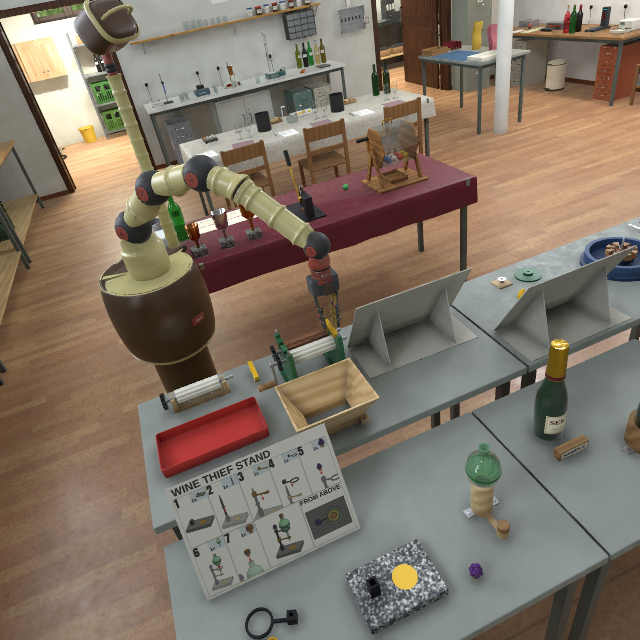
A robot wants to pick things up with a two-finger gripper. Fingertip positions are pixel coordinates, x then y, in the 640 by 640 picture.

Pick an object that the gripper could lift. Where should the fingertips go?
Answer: [[492, 529], [513, 534]]

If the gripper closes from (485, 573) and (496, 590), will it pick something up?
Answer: No

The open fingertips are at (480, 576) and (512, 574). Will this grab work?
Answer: No

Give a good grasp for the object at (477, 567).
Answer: [[465, 571], [487, 575]]

